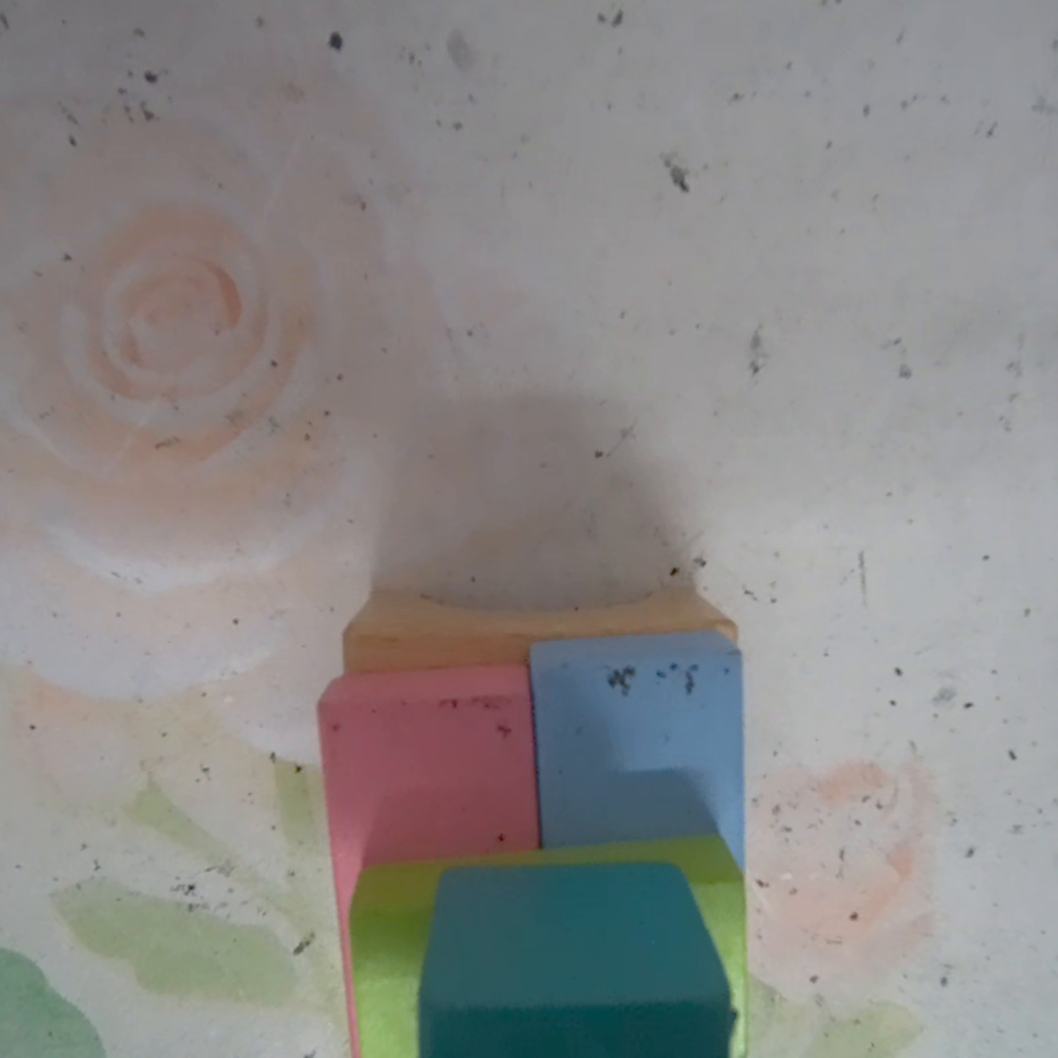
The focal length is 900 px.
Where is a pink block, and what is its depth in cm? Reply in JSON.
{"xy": [424, 734], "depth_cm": 12.0}
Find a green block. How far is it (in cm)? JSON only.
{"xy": [397, 889], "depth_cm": 11.6}
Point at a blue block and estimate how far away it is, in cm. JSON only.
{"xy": [575, 1002], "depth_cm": 8.2}
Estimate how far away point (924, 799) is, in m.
0.18
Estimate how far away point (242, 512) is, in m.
0.16
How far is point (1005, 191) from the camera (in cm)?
15.6
